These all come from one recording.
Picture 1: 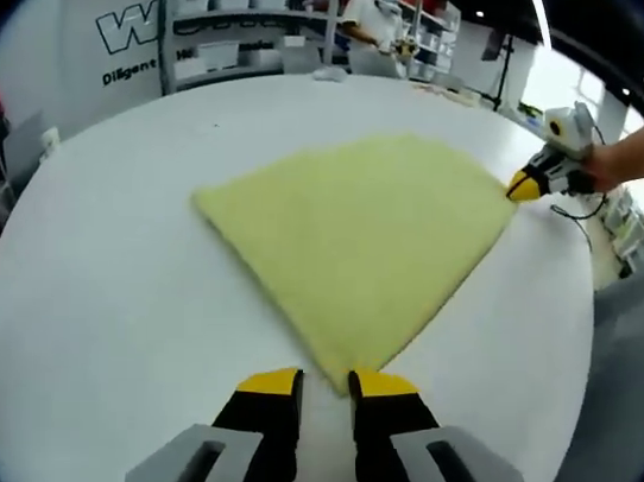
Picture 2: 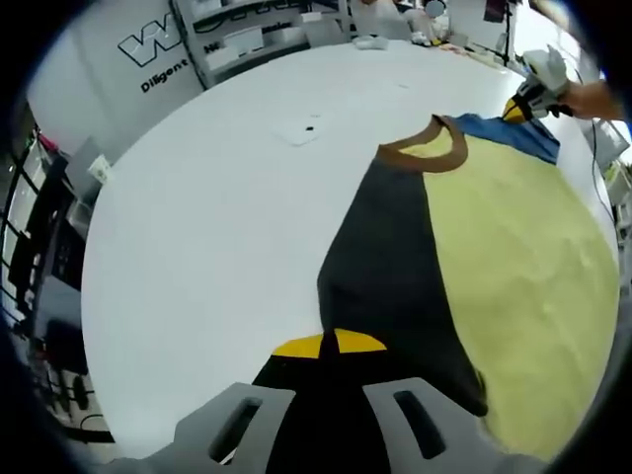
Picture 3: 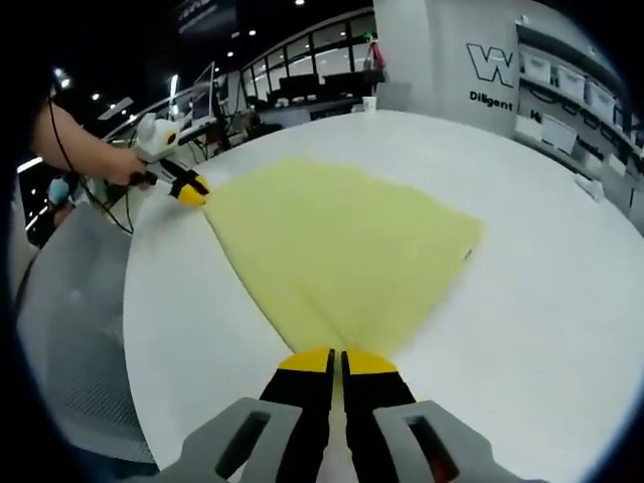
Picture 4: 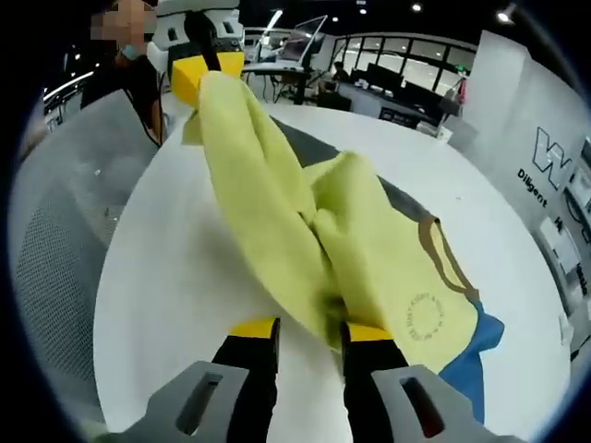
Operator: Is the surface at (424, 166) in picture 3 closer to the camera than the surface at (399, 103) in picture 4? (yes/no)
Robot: yes
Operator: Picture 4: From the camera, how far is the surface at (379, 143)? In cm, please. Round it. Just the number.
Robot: 43
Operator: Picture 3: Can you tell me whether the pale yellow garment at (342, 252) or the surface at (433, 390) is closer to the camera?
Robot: surface at (433, 390)
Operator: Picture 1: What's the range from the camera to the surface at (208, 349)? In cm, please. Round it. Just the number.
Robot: 12
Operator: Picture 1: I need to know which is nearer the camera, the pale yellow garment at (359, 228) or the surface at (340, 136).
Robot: pale yellow garment at (359, 228)
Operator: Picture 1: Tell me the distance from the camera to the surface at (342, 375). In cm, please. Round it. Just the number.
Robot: 12
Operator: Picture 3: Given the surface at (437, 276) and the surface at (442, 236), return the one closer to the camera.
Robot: surface at (437, 276)
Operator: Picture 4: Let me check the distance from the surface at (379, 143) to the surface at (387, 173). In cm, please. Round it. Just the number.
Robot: 17
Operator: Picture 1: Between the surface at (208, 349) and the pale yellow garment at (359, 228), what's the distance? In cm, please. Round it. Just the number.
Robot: 14
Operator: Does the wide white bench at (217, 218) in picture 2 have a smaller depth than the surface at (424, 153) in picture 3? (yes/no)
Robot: yes
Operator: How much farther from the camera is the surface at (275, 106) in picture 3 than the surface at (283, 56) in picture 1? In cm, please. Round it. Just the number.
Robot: 47
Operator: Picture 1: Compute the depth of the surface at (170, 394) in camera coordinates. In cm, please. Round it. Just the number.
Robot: 10
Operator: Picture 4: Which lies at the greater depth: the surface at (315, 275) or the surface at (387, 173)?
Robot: surface at (387, 173)
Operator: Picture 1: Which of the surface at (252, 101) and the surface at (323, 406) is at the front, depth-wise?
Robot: surface at (323, 406)
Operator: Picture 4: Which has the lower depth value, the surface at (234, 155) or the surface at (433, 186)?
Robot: surface at (234, 155)
